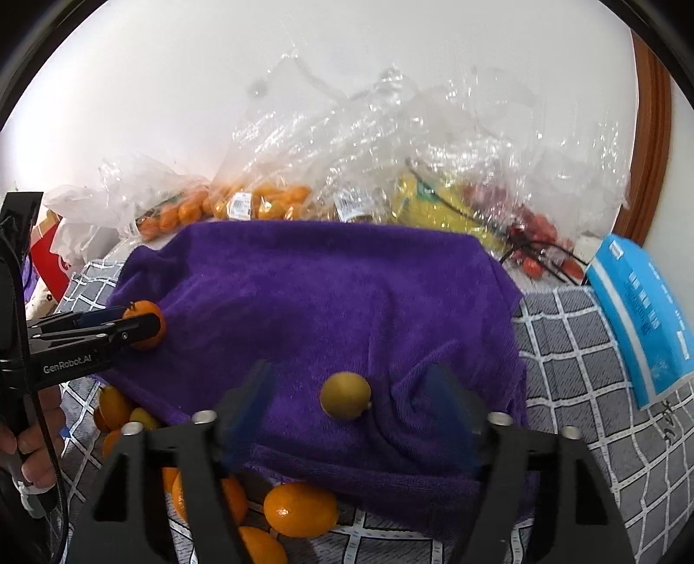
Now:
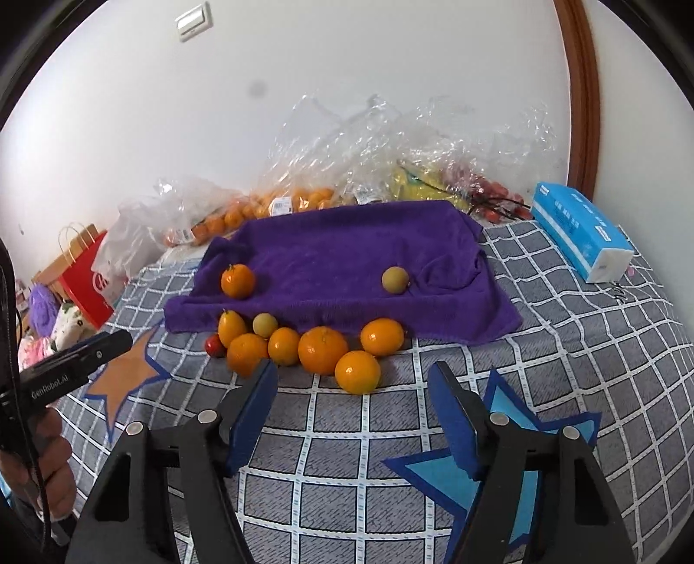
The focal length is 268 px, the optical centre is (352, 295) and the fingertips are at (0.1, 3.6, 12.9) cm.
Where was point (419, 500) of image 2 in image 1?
out of view
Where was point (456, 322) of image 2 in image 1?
[429, 514]
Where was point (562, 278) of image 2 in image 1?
[617, 408]
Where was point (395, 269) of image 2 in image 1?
[349, 377]
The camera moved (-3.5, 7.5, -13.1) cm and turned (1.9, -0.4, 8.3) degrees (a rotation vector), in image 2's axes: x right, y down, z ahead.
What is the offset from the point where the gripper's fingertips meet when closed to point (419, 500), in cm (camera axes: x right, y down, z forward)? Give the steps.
Match in image 1: out of view, so can't triangulate
Depth: about 12.7 cm
Right of the camera: about 4.2 cm
Down from the camera: about 12.7 cm
Offset = (right, down, depth) - fingertips = (4.2, 12.7, 12.7) - (0.1, 3.6, 12.9) = (4.1, 9.1, -0.2) cm
Between the fingers? no
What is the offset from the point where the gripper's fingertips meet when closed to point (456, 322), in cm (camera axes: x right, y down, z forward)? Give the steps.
Match in image 1: (429, 514)
Lens distortion: too large to triangulate
Depth: about 21.4 cm
Right of the camera: about 8.8 cm
Down from the camera: about 2.2 cm
Offset = (right, down, depth) - fingertips = (8.8, 2.2, 21.4) - (0.1, 3.6, 12.9) = (8.7, -1.4, 8.5) cm
Between the fingers? no
